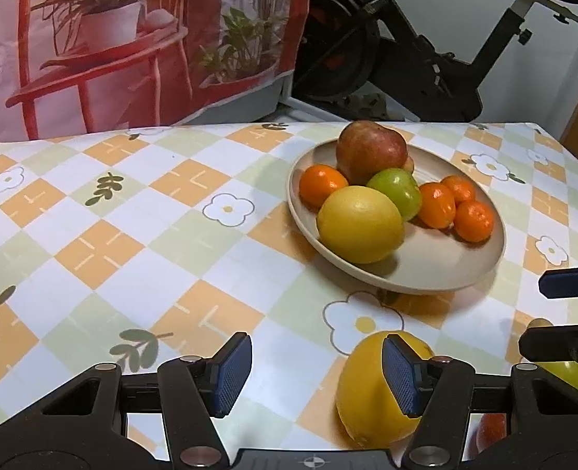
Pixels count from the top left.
Question: Tell me the distance between the surface at x=97, y=54 and the surface at x=405, y=323. No need to be exact.
Answer: 73 cm

Question: Is the camera more than 60 cm away from the surface at x=405, y=323?
Answer: No

Question: Find the depth of the surface at x=523, y=63. No need to be exact.
Answer: 113 cm

Question: For my depth test, please say which of the surface at x=97, y=54 and the surface at x=280, y=80 is the farther object.
Answer: The surface at x=280, y=80

Question: With the surface at x=344, y=415 as zero, what's the depth of the surface at x=385, y=180? No need to be exact.
Answer: 11 cm

Question: Give me the depth of the surface at x=138, y=56. No need to be exact.
Answer: 73 cm

